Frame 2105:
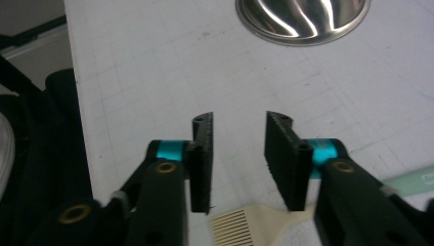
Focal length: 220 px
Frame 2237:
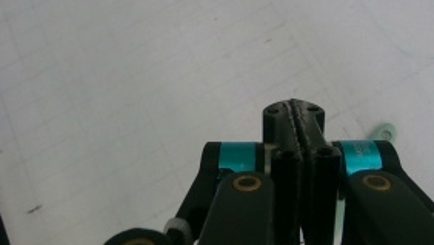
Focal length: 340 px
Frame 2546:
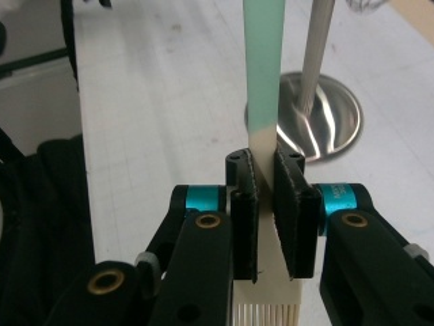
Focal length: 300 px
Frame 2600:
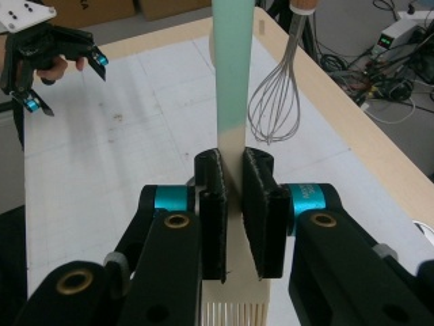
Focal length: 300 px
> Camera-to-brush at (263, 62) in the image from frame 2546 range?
roughly 8.9 centimeters
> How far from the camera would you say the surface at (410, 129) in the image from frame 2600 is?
roughly 131.6 centimeters
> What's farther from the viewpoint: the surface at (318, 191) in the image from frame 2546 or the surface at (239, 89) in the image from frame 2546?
the surface at (239, 89) in the image from frame 2546
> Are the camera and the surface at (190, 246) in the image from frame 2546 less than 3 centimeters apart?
no
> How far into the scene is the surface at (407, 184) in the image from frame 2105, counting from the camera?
roughly 16.1 centimeters
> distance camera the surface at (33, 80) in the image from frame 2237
roughly 27.1 centimeters
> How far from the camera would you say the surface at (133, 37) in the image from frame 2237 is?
roughly 26.4 centimeters
